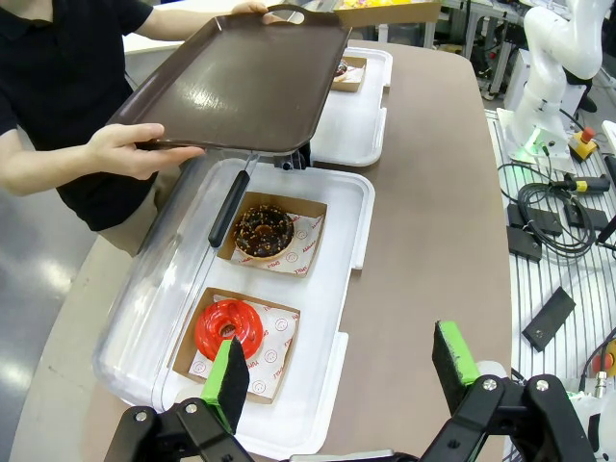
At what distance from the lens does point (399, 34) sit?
2.301 meters

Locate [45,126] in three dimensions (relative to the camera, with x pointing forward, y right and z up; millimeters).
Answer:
(442, -432, 181)

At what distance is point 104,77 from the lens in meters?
0.496

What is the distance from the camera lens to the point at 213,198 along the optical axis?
606 mm

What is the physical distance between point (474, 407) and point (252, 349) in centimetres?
38.0

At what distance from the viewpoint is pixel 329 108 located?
2.391 feet

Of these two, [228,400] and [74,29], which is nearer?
[228,400]

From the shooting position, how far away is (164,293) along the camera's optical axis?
50.7cm

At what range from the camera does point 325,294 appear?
0.492 meters

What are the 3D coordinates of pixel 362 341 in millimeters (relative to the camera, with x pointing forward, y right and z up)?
(458, 76, -144)

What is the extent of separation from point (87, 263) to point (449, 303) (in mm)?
1762

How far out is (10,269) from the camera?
1.591 meters

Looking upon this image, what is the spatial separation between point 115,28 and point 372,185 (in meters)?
0.550

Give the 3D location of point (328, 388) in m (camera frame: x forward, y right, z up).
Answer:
(0.405, 0.027, -0.189)

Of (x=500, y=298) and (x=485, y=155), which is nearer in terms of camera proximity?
(x=500, y=298)

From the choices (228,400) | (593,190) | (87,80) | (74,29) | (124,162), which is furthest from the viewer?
(593,190)

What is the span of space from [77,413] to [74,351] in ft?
0.983

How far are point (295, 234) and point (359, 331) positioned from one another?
7.17 inches

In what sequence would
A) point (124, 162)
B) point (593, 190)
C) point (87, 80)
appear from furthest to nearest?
point (593, 190) > point (87, 80) > point (124, 162)

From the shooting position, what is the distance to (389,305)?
0.484 meters

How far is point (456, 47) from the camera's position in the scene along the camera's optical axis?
7.739 ft

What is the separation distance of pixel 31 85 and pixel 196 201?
0.362 m

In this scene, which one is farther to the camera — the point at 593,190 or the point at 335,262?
the point at 593,190
